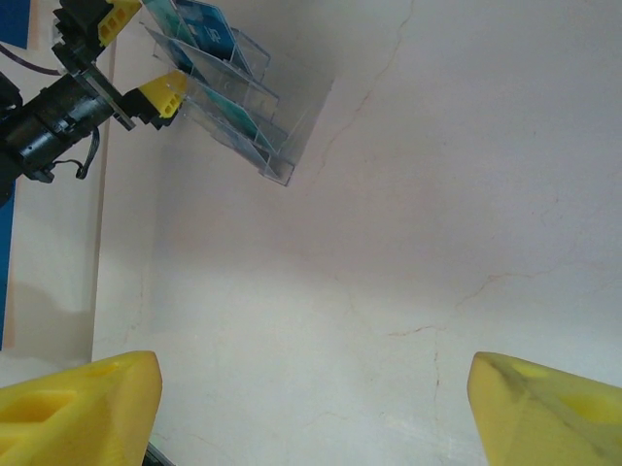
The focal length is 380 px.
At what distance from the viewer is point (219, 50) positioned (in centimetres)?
30.8

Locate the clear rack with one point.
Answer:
(277, 160)

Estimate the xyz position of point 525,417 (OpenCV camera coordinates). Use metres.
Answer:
(0.041, 0.035, 0.071)

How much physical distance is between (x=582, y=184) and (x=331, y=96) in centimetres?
19.9

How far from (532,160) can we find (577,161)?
2.2 centimetres

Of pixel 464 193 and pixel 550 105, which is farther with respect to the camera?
pixel 464 193

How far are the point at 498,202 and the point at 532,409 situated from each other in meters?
0.179

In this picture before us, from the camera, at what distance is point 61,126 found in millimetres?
391

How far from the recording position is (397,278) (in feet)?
0.881

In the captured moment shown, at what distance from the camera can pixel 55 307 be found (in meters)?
0.696

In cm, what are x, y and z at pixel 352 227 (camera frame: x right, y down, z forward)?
(3.4, -0.4, 29.9)

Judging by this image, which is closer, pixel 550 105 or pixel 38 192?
pixel 550 105

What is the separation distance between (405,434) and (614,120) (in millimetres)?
222

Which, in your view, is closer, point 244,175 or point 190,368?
point 244,175

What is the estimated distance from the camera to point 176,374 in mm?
477

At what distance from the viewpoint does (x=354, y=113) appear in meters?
0.306

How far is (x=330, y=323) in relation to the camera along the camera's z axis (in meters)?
0.308

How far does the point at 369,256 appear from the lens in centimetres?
28.6
